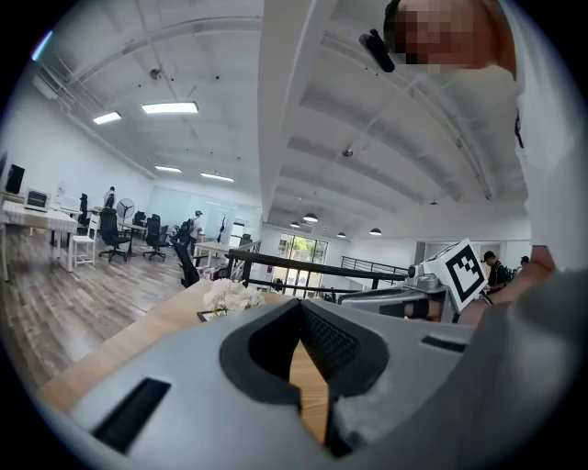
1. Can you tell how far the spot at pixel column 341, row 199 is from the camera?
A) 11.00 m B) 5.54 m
B
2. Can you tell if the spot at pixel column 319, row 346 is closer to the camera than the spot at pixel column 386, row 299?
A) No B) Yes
B
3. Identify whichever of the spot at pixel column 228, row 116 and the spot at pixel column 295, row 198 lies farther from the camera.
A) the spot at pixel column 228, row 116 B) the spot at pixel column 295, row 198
B
